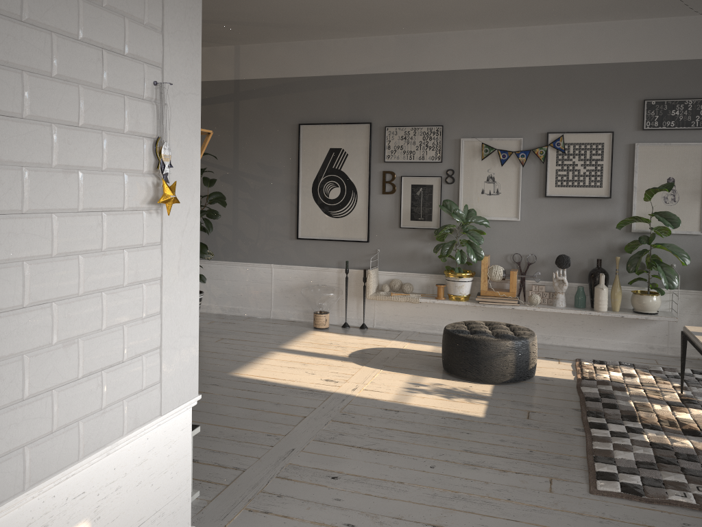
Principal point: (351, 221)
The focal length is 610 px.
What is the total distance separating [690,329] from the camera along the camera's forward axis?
4135mm

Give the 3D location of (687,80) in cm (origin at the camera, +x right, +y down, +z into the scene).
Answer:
(296, -124, 533)

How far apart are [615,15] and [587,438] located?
3698mm

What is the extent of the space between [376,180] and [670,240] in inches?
110

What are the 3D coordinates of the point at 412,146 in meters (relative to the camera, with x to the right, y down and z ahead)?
(0.62, -0.76, 6.11)

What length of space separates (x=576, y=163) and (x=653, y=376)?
1982mm

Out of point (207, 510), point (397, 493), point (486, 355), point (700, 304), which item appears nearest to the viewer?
point (207, 510)

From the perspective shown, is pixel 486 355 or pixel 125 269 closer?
pixel 125 269

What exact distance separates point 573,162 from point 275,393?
3433 millimetres

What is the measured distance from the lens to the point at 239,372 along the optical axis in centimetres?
465

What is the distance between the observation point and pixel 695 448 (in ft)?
10.9

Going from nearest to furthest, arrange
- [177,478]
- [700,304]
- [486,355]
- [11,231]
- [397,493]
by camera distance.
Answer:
1. [11,231]
2. [177,478]
3. [397,493]
4. [486,355]
5. [700,304]

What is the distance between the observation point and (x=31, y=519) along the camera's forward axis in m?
1.62

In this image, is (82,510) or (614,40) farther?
(614,40)

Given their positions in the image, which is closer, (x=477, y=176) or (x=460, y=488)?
(x=460, y=488)

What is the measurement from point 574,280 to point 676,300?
871mm

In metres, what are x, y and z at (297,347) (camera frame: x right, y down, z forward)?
(-0.48, 1.12, 5.43)

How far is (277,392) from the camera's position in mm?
4195

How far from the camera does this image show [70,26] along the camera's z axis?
5.44 feet

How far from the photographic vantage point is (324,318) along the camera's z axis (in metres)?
6.16

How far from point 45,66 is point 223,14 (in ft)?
14.0

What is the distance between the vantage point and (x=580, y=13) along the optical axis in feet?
17.4

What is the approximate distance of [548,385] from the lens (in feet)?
14.7
